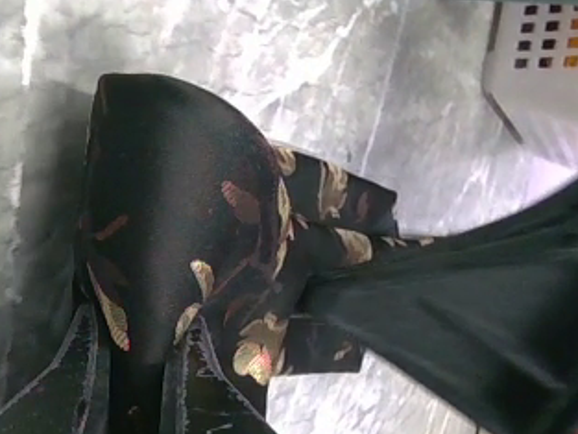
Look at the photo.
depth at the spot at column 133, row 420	9 cm.
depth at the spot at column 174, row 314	12 cm.
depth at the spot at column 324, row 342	26 cm.
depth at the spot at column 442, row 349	23 cm.
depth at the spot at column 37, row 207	14 cm.
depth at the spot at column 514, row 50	45 cm.
